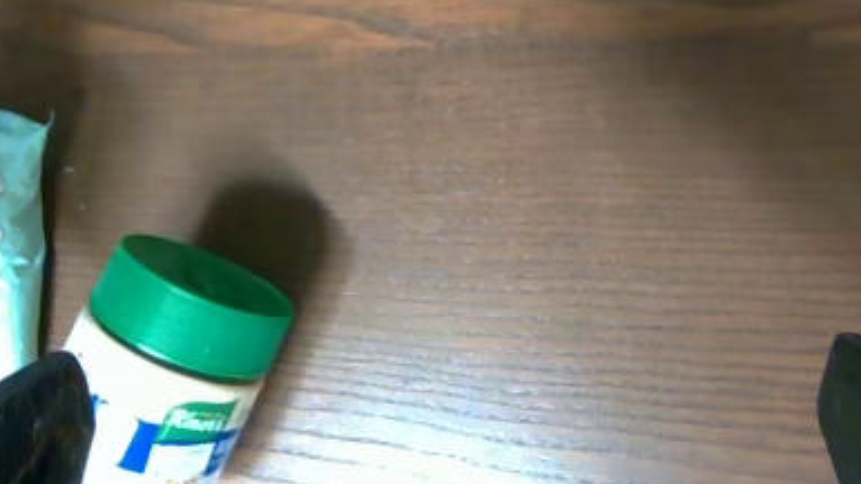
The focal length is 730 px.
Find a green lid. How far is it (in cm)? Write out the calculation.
Position in the image: (197, 313)
Edges: (107, 267), (277, 352)
Size in pixels = sqrt((277 - 107)^2 + (352 - 267)^2) = 190 px
Real size: about 6.3 cm
Depth = focal length * real size / size in pixels = 730 * 6.3 / 190 = 24.2 cm
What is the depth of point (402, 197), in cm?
28.2
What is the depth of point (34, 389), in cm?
8.4
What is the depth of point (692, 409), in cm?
24.8
